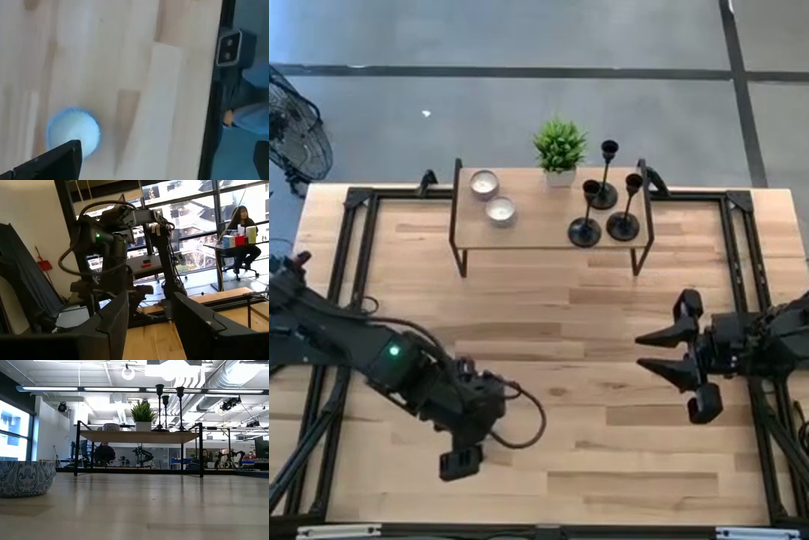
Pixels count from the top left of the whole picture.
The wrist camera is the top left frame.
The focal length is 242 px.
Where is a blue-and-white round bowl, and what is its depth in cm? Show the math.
Location: (73, 131)
Edges: (47, 125), (100, 137)
Apparent span = sqrt((100 - 47)**2 + (137 - 125)**2) = 54 px
True span ~ 6.3 cm
Depth = focal length * true span / apparent span = 242 * 6.3 / 54 = 28.2 cm
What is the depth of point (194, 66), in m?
0.355
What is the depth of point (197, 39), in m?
0.354
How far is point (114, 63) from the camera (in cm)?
32.2
